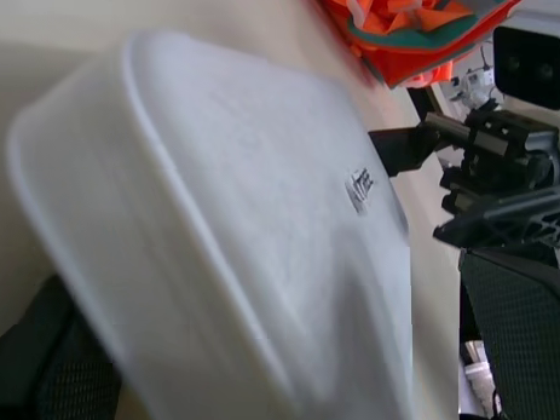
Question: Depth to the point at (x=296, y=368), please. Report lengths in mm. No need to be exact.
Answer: 64

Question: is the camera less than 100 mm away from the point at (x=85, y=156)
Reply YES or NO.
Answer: YES

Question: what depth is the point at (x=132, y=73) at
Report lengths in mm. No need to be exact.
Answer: 63

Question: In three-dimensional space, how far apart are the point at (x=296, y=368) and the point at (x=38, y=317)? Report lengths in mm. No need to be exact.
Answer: 37

